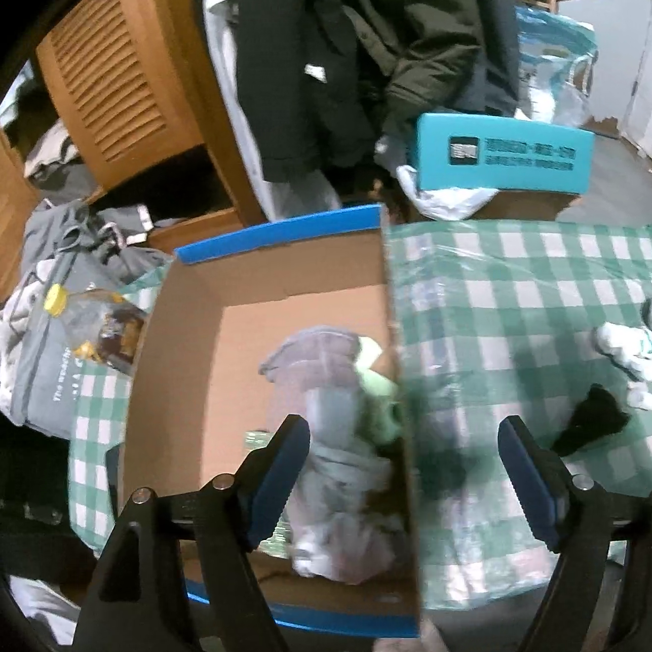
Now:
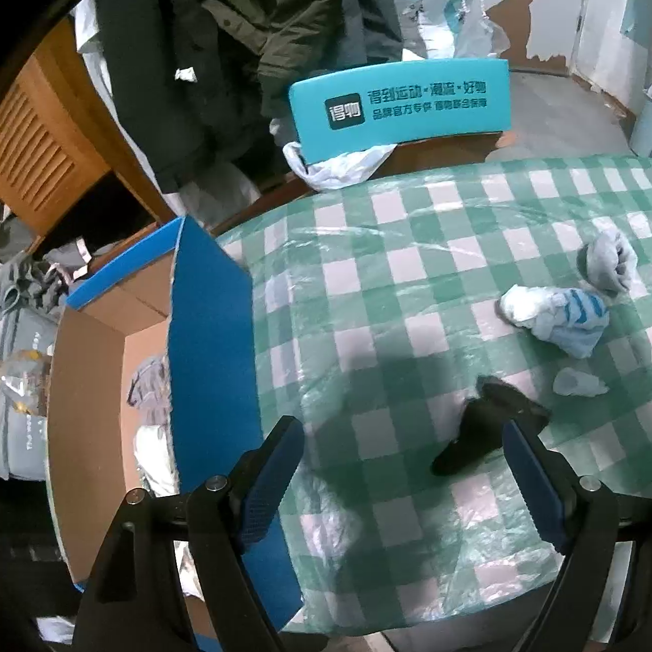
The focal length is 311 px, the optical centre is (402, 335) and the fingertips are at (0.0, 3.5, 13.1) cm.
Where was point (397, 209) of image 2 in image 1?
[519, 248]
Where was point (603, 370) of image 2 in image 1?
out of view
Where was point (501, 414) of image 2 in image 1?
[609, 411]
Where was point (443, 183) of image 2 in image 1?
[552, 234]
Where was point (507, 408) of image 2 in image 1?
[608, 407]
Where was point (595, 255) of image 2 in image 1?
out of view
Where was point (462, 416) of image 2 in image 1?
[572, 413]
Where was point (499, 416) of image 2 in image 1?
[608, 412]
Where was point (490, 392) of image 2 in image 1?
[598, 395]
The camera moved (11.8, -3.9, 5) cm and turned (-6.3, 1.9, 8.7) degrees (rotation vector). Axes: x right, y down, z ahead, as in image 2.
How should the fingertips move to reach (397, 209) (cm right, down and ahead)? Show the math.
Same point in image 1: (519, 248)
Lens distortion: too large to triangulate
Estimated depth: about 29.3 cm
Right of the camera: about -0.5 cm
Down from the camera: about -12.6 cm
From the fingertips = (right, down, depth) - fingertips = (-0.5, -12.6, 29.3) - (0.0, 3.5, 13.1) = (-0.5, -16.1, 16.2) cm
Would the fingertips close on that exact spot? no
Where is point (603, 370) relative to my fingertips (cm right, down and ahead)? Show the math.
Same point in image 1: out of view, so can't triangulate
Estimated depth: about 23.8 cm
Right of the camera: about 18.2 cm
Down from the camera: about 3.1 cm
From the fingertips = (right, down, depth) - fingertips = (18.2, 3.1, 23.8) - (0.0, 3.5, 13.1) = (18.2, -0.4, 10.7) cm
Would the fingertips close on that exact spot? no
